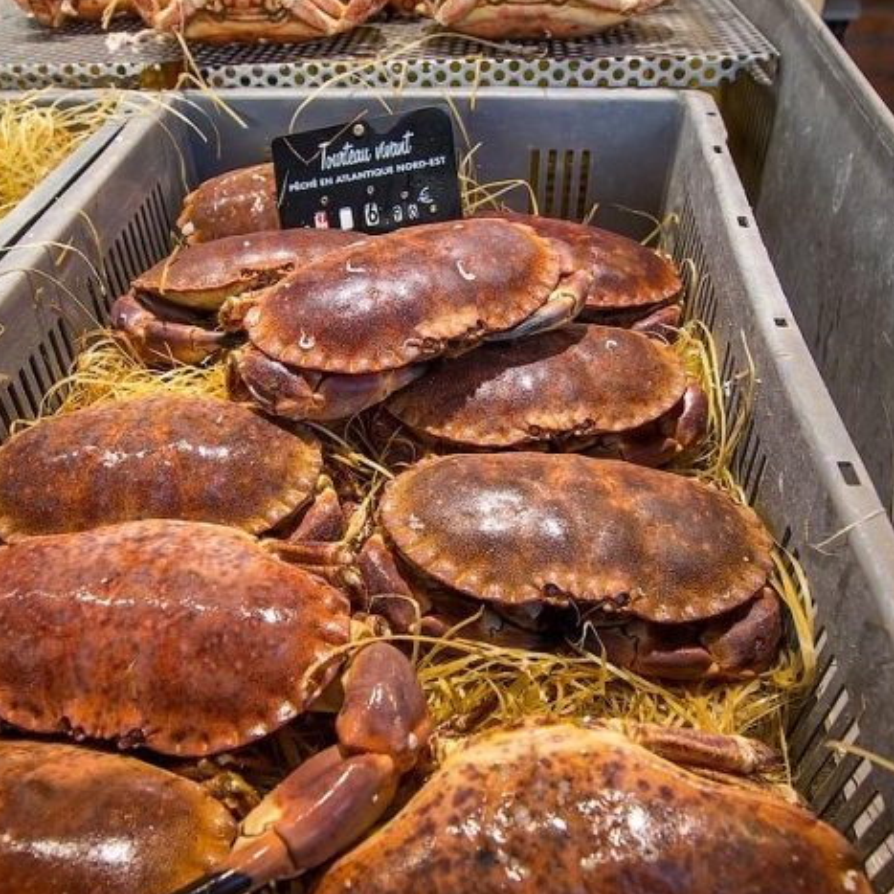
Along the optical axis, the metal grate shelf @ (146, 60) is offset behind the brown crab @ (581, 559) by 0.297 meters.
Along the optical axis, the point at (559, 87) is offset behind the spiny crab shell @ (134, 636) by 0.251 meters.
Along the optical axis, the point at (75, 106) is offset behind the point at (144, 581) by 0.282 meters.
